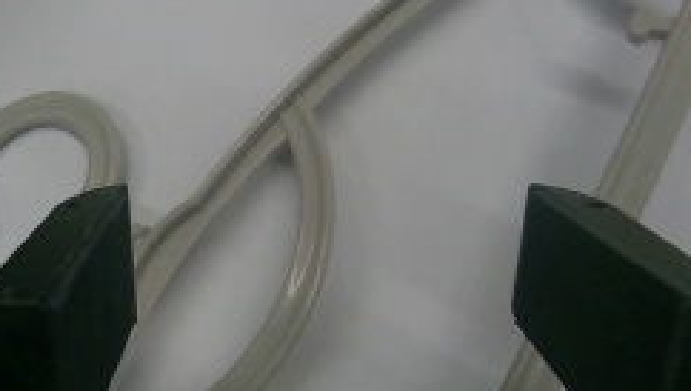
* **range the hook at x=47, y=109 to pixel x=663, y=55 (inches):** 7.2
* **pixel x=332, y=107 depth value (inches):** 7.7
